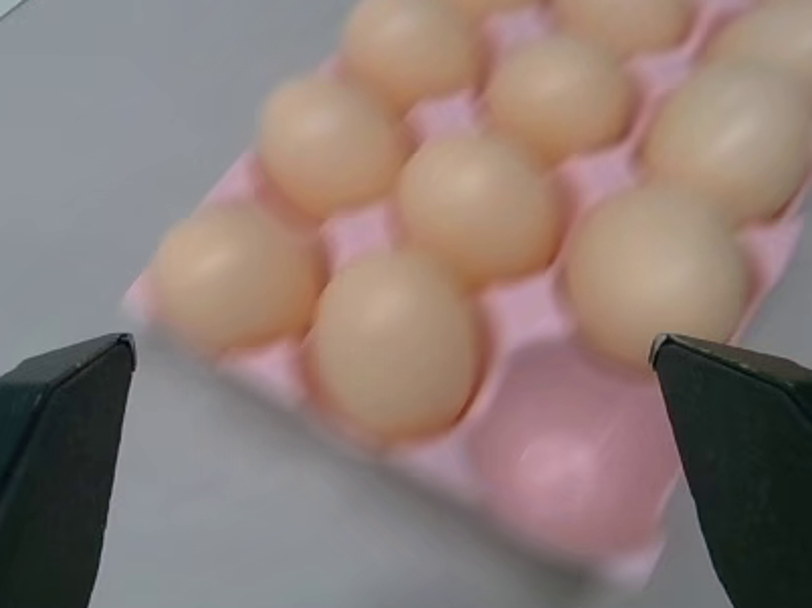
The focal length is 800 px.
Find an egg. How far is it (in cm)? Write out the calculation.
Location: (657, 265)
Opposite edges: (571, 301), (735, 245)
Size in pixels = sqrt((735 - 571)^2 + (301 - 245)^2) = 173 px
Actual size: about 3.6 cm
Depth = focal length * actual size / size in pixels = 800 * 3.6 / 173 = 16.6 cm
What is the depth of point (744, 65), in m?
0.199
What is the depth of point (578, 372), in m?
0.185
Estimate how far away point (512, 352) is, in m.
0.179
